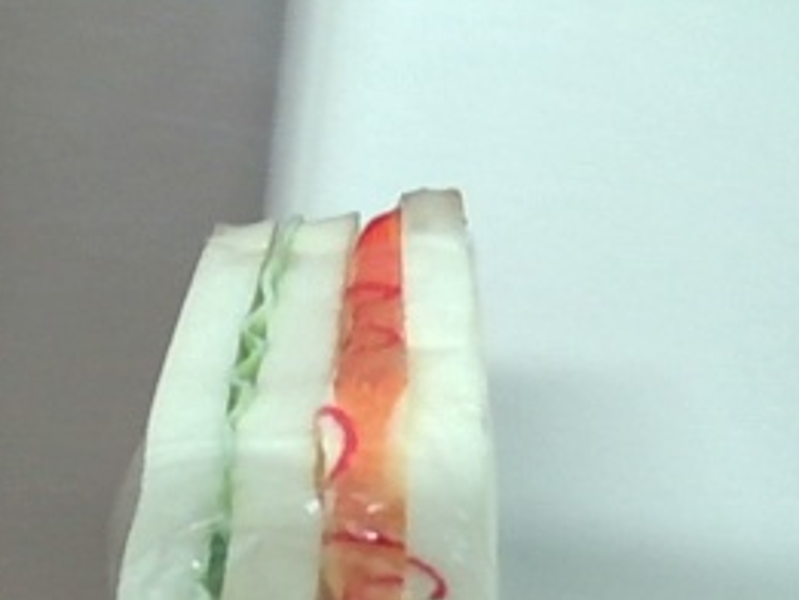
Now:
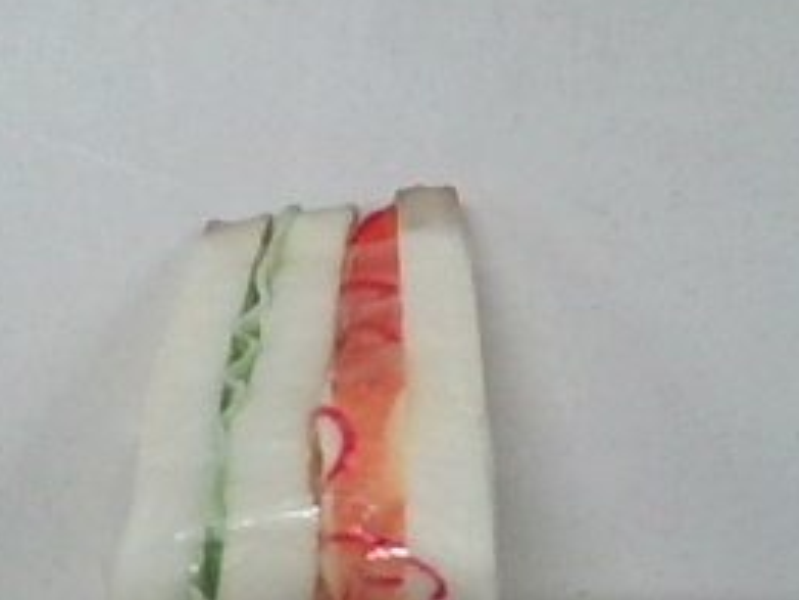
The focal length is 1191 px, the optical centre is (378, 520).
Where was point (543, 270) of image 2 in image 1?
out of view
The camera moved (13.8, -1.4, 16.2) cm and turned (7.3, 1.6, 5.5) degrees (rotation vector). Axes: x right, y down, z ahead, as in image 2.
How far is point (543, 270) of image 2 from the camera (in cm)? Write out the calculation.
Match in image 1: out of view, so can't triangulate
Estimated depth ≈ 21.6 cm
